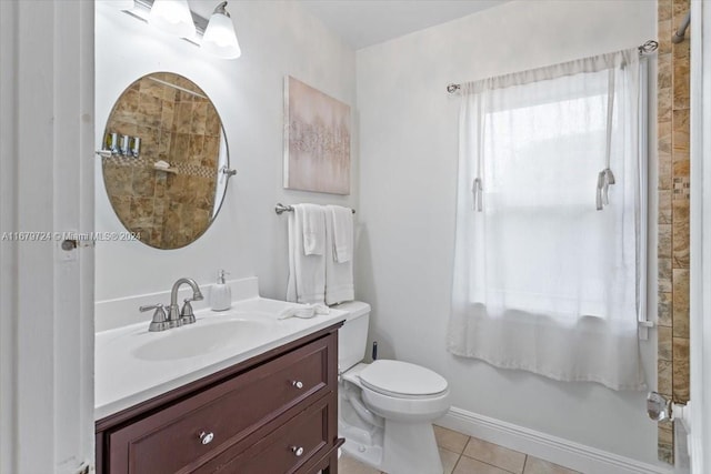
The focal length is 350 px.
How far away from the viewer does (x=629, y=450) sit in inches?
65.3

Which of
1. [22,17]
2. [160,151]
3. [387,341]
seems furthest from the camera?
[387,341]

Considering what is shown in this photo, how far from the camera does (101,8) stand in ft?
3.69

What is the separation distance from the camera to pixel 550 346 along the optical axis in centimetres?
179

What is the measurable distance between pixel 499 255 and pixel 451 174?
1.78ft

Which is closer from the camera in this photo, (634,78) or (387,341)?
(634,78)

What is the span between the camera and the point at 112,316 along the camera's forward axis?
114 centimetres

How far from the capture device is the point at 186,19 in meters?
1.28

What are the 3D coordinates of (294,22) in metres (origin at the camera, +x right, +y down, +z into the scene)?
(-0.33, -1.15, 1.89)

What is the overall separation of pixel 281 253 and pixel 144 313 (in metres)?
0.71

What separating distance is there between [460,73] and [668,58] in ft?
3.03

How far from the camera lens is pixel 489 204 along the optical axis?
193 centimetres

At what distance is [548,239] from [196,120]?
1730 millimetres

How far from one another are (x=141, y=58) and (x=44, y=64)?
111 cm

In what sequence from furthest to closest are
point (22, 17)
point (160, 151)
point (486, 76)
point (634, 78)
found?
1. point (486, 76)
2. point (634, 78)
3. point (160, 151)
4. point (22, 17)

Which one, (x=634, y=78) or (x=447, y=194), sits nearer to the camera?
(x=634, y=78)

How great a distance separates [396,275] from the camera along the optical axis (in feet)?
7.50

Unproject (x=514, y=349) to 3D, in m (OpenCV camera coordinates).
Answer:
(0.85, 0.60, 1.89)

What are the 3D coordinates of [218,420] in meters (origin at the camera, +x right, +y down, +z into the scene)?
(-0.35, 0.46, 0.89)

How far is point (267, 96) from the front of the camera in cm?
173

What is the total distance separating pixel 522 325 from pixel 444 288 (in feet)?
1.51

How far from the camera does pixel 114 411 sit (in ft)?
2.25

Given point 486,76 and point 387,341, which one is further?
point 387,341
